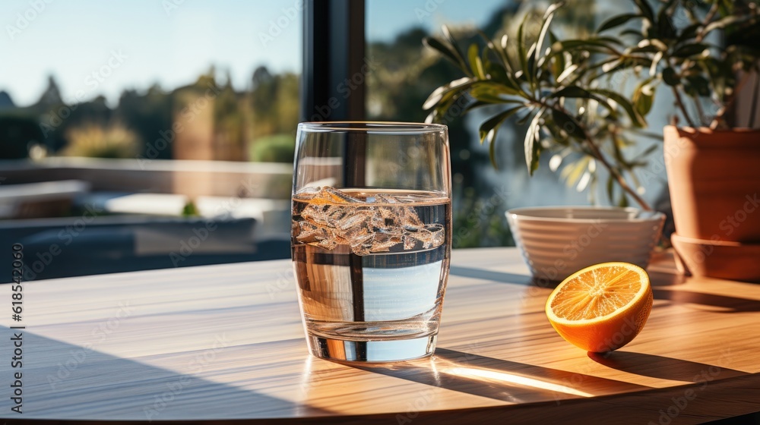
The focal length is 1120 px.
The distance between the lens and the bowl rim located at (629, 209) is 85.1 centimetres.
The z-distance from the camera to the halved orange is 59.4 centimetres.
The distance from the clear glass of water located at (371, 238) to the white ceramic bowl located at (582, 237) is 26.3 centimetres.
